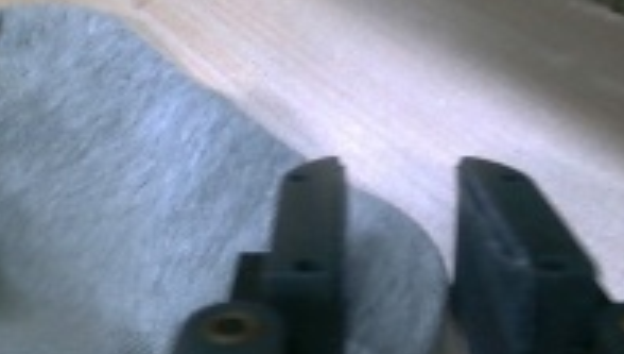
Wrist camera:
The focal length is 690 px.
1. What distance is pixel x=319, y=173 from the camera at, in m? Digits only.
0.091
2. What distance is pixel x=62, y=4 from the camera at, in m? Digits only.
0.171
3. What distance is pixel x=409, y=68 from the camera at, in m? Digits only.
0.132
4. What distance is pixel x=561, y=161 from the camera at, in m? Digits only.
0.113
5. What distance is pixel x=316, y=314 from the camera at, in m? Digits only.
0.070
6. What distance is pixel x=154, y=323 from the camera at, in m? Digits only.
0.106
